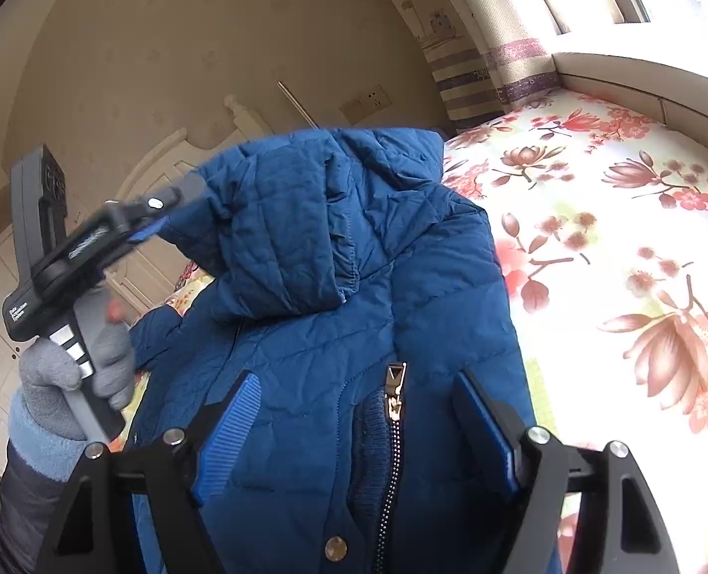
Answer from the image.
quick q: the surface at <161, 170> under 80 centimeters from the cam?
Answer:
Nope.
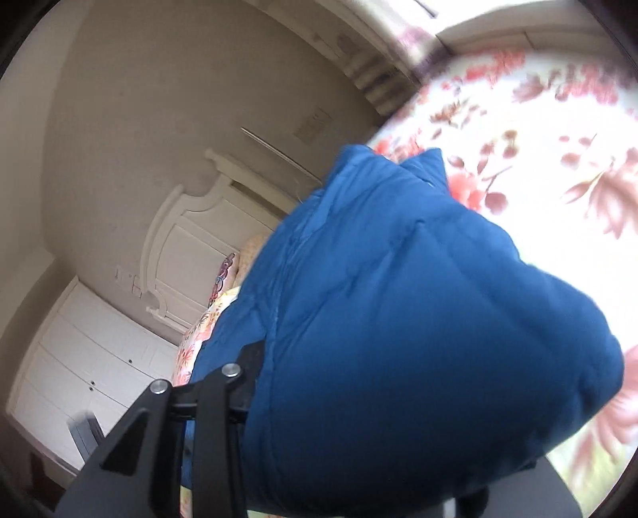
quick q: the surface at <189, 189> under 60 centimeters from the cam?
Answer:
Nope.
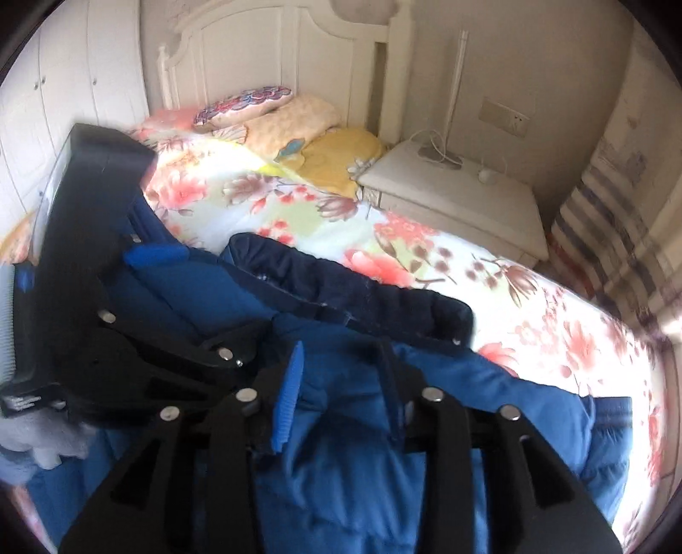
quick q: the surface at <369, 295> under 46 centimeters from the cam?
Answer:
Yep.
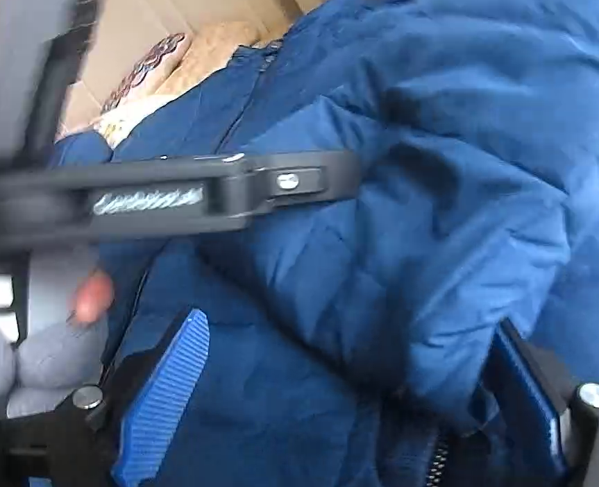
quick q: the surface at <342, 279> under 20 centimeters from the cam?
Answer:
Yep.
